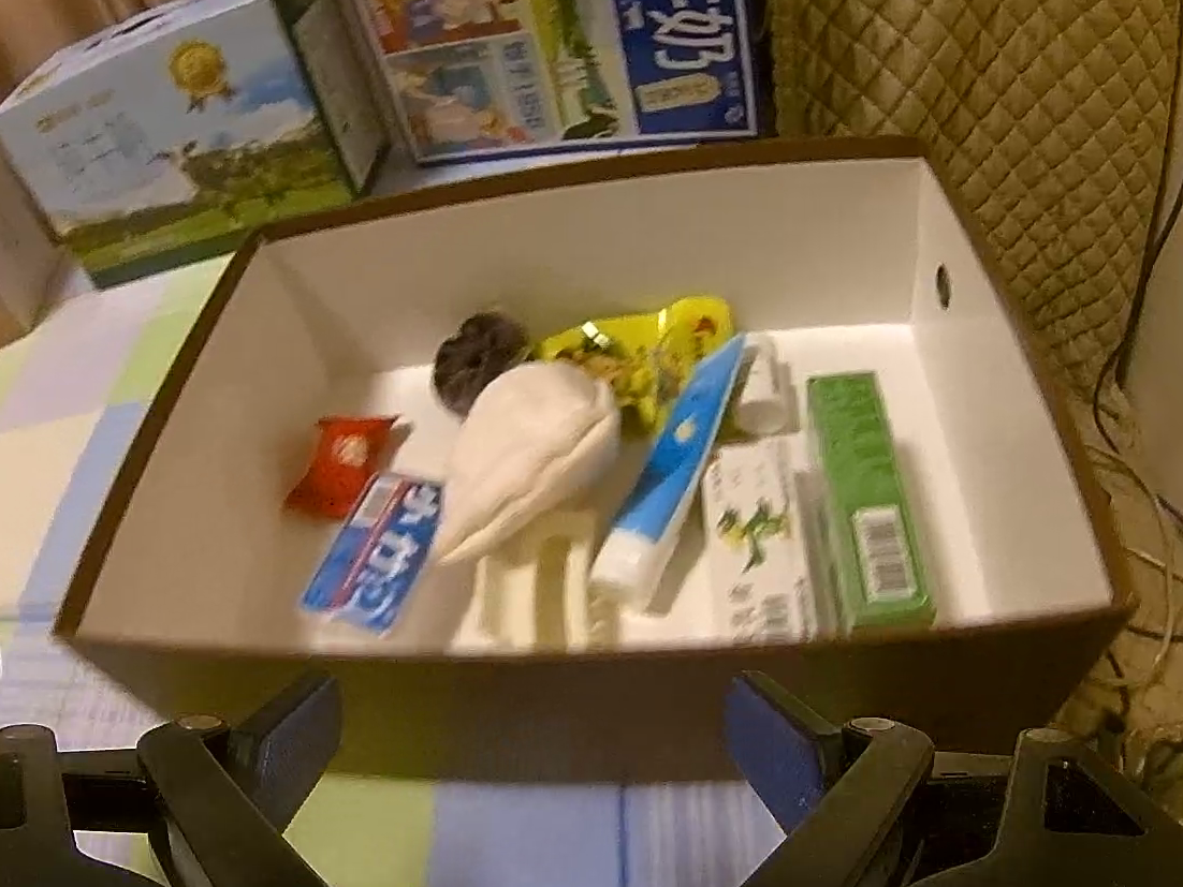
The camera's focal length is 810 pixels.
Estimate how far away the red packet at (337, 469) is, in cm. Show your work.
True size ≈ 5.5 cm
Edge pixels: (318, 516), (359, 418)
Apparent size = sqrt((359 - 318)^2 + (516 - 418)^2) = 106 px
Distance from the camera = focal length * true size / apparent size = 810 * 5.5 / 106 = 42.0 cm
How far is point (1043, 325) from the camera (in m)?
0.68
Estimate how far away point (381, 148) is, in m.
0.64
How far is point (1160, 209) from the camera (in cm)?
56.5
